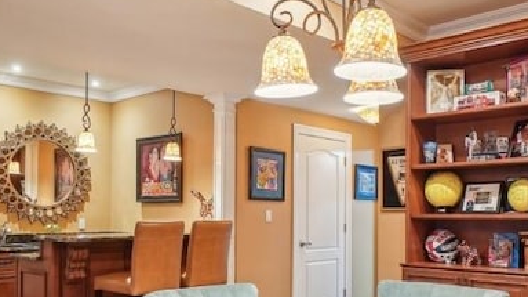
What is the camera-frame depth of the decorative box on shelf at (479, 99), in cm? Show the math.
Opposite edges: (452, 104), (504, 97)
Real span across the view ≈ 33.5 cm
Apparent span = √((504 - 452)² + (104 - 97)²) = 52 px
Focal length ≈ 550 px
Distance = focal length × real span / apparent span = 550 × 33.5 / 52 = 354.3 cm
